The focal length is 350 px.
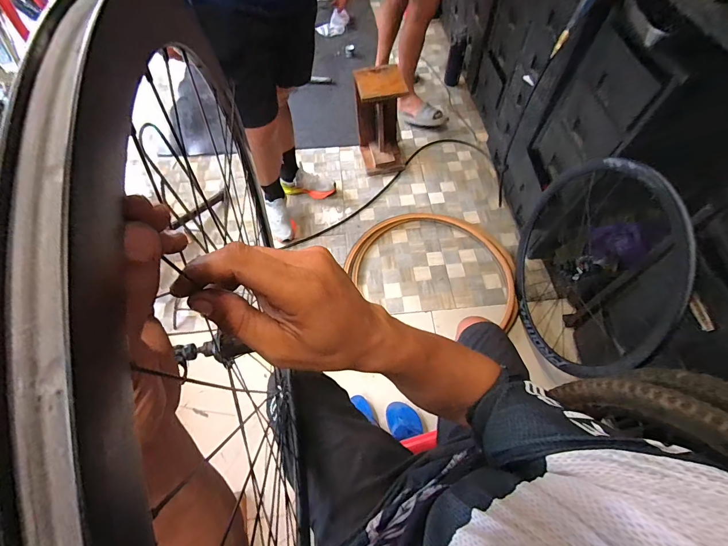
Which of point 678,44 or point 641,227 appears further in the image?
point 641,227

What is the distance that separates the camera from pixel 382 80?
137.6 centimetres

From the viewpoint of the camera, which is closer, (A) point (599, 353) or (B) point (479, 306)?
(A) point (599, 353)

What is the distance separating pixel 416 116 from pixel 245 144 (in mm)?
1482

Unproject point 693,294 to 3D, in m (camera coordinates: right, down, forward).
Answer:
(0.680, 0.044, 0.716)

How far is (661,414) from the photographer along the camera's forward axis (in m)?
0.649

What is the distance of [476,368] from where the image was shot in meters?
0.374

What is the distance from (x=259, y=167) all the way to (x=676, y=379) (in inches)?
48.48

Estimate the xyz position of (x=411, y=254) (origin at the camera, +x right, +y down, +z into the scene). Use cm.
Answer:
(19.9, -7.5, 143.6)

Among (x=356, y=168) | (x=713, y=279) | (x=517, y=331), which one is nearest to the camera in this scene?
(x=713, y=279)

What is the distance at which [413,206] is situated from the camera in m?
1.575

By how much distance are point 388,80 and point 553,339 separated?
1181 millimetres

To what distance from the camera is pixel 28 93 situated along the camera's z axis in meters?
0.111

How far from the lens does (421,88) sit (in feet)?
6.638

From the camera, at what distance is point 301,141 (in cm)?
207.4

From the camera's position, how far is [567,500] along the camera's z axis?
23.4cm

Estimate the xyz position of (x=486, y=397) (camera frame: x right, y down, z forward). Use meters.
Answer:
(0.128, 0.131, 0.363)

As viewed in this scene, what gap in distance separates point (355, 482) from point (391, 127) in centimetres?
151.2

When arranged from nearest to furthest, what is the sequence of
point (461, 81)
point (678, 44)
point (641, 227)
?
point (678, 44), point (641, 227), point (461, 81)

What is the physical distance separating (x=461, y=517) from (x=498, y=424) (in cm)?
9.7

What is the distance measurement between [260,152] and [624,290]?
45.58 inches

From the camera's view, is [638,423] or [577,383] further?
[577,383]

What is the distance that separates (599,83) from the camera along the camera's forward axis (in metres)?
1.002
